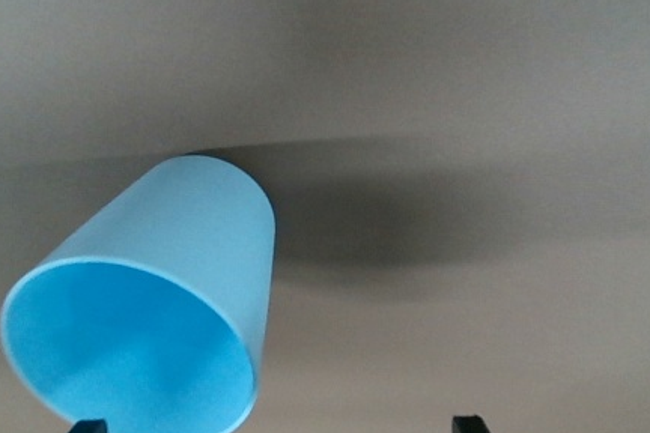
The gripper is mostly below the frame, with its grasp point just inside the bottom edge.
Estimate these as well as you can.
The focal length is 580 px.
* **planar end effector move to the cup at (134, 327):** Left: 2.4 inches, then up: 0.3 inches
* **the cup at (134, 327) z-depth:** 8.8 inches
